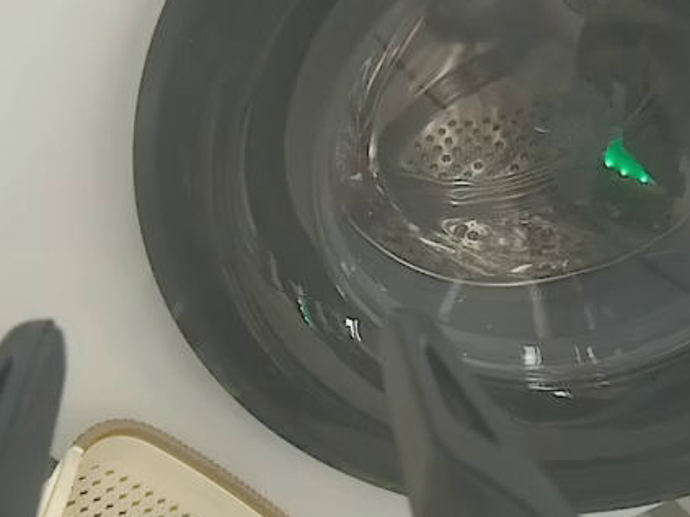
lens-to-spot at (459, 43) distance (cm) = 44.9
the spot at (641, 46) distance from viewpoint (cm) = 45.4
range to the spot at (377, 98) (cm) = 46.2
